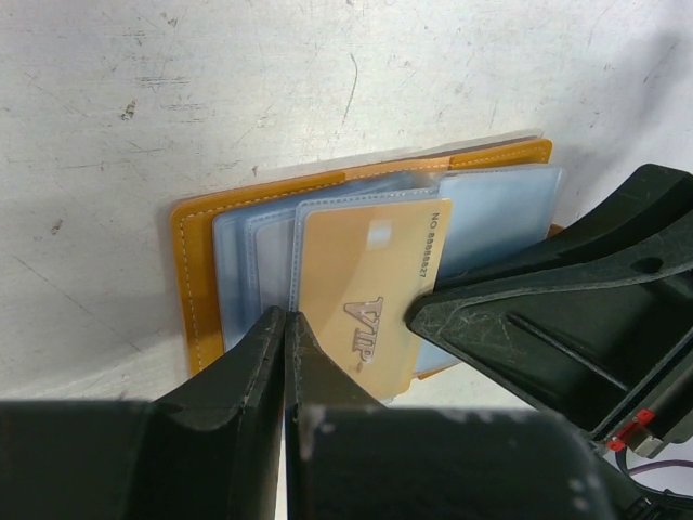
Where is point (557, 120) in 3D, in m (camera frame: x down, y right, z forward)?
(-0.059, 0.090, 0.210)

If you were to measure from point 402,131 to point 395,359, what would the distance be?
0.09 meters

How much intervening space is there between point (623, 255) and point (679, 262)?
0.052 ft

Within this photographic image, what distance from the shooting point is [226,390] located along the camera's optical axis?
80 millimetres

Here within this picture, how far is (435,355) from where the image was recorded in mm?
208

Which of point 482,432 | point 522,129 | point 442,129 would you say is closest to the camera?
point 482,432

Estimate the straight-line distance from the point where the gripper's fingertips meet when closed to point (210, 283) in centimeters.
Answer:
2.6

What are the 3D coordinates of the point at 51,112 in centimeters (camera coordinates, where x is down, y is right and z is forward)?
(-3.3, -6.6, 9.8)

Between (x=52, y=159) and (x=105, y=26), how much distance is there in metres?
0.03

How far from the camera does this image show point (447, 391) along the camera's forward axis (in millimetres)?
275

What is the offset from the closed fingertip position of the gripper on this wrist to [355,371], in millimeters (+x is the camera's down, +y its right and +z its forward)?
(23, 23, 31)

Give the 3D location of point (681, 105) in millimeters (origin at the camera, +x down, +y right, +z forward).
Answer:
(-82, 178, 267)

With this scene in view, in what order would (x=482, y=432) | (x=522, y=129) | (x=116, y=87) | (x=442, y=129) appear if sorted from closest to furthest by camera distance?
(x=482, y=432)
(x=116, y=87)
(x=442, y=129)
(x=522, y=129)

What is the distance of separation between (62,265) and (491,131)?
157 mm

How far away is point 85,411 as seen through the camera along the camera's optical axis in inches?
1.21

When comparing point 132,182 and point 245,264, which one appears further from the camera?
point 245,264

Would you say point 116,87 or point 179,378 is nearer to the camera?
point 116,87

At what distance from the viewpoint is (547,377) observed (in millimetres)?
184

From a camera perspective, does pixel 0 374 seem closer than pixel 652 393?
Yes

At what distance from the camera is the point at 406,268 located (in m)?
0.17

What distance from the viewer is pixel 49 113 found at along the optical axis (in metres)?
0.10

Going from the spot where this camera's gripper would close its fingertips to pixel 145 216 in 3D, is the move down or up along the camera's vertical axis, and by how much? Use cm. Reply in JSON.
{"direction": "up", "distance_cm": 3.1}

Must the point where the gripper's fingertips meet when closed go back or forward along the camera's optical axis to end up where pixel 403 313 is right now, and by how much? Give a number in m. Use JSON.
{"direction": "forward", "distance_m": 0.028}

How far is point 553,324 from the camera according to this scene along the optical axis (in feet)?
0.58

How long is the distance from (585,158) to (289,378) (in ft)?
0.68

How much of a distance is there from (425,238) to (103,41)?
4.35 inches

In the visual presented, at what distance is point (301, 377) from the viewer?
88mm
